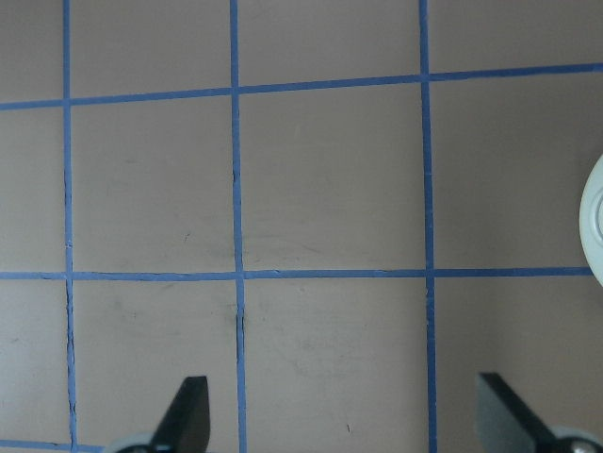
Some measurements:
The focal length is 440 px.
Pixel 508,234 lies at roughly five hundred twenty millimetres from the camera.
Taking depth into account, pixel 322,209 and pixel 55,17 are four hundred fifty-eight millimetres apart.
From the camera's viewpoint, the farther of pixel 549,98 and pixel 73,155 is pixel 73,155.
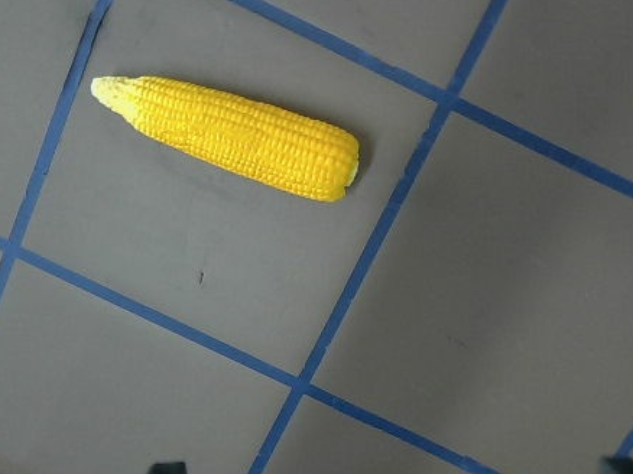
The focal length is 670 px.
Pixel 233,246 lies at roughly four hundred ninety-one millimetres from the camera.
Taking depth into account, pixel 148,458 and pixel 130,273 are one hundred fifty-four millimetres apart.
